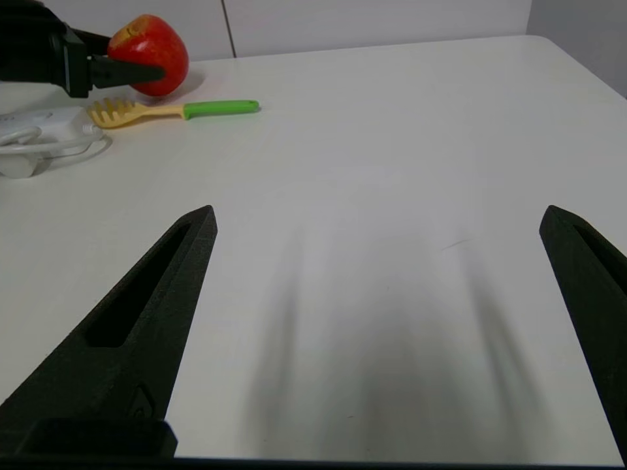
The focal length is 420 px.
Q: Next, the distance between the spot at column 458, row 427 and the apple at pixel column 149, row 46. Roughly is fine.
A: Somewhere around 42 cm.
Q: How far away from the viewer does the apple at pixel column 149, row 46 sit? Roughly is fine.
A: Approximately 41 cm.
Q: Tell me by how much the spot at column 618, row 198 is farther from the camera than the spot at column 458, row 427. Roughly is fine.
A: Around 10 cm deeper.
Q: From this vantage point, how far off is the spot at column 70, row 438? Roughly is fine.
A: It's 7 cm away.
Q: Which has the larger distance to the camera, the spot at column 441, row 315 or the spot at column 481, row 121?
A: The spot at column 481, row 121, by depth.
